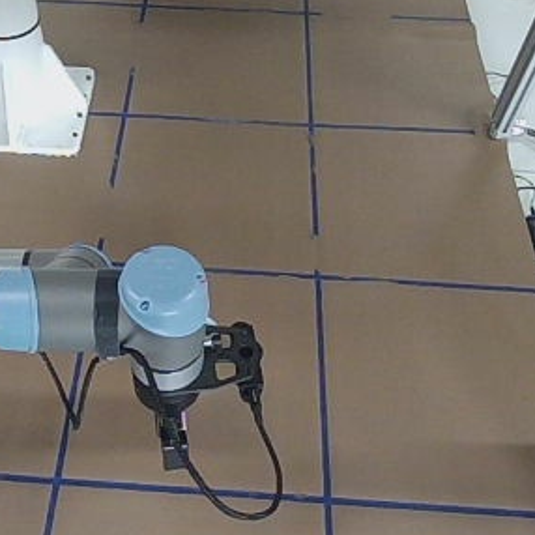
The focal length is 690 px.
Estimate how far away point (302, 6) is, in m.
1.718
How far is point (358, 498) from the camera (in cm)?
100.9
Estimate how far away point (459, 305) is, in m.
1.203
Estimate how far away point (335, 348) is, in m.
1.153
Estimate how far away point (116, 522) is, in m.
0.987
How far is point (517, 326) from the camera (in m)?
1.180
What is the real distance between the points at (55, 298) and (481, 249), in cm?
94.9
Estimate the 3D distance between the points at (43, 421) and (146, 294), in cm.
57.3
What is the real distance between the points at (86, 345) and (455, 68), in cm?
132.4
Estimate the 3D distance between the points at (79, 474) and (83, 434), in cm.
6.0
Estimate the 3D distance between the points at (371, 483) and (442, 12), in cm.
123.9
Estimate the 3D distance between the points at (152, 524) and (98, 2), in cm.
129.0
